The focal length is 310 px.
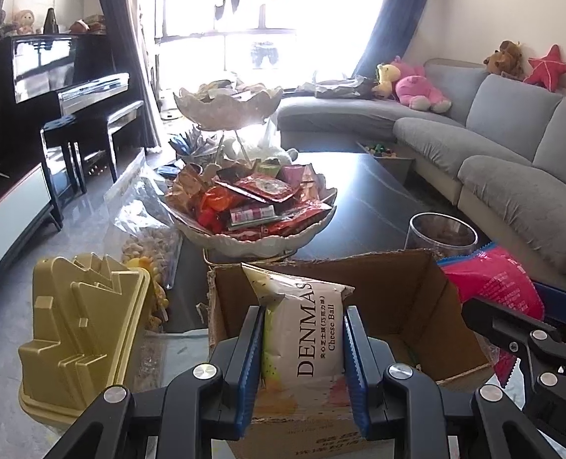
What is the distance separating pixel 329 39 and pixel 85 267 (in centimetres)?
391.8

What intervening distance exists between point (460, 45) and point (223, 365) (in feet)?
9.546

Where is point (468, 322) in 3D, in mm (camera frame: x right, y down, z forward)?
(90, 45, 124)

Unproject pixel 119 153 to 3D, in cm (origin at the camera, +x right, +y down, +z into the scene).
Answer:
(-125.2, -57.9, 204.4)

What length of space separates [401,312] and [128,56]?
102.80 inches

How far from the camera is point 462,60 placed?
197.4 cm

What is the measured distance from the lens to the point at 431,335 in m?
0.305

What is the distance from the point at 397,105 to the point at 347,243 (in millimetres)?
1836

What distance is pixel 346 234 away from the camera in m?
0.595

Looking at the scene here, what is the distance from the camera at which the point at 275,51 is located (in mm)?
3597

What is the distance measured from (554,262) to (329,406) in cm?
99.9

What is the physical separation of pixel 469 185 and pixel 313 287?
126.9 cm

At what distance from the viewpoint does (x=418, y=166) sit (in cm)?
156.1

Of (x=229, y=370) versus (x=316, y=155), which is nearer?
(x=229, y=370)

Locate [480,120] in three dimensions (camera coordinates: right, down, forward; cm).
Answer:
(127.2, -72.9, 159.6)

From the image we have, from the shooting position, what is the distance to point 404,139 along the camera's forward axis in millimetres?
1612

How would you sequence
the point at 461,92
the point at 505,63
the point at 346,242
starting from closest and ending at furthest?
1. the point at 346,242
2. the point at 505,63
3. the point at 461,92

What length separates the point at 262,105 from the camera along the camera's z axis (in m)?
0.462

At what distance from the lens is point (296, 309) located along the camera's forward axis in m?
0.103

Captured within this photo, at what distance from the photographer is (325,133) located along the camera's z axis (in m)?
1.794

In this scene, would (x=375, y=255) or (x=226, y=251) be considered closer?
(x=375, y=255)

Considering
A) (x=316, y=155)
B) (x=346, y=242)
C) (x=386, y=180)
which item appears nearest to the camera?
(x=346, y=242)

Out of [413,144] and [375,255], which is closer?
[375,255]
